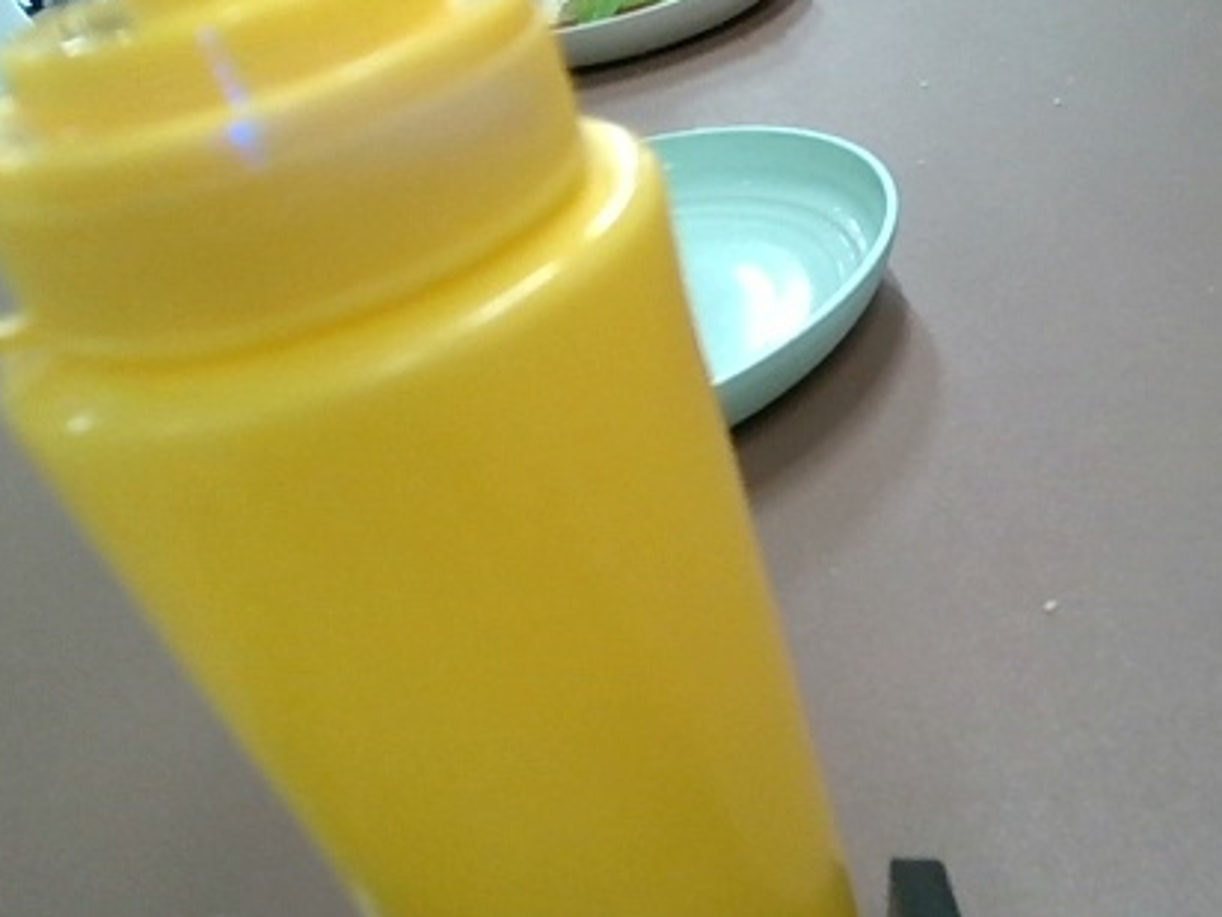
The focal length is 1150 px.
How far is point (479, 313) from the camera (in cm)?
6.8
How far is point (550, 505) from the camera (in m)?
0.071
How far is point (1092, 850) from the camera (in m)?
0.179
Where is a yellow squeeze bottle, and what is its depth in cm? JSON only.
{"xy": [351, 366], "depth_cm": 6.3}
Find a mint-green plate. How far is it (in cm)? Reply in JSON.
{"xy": [784, 209], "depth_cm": 37.6}
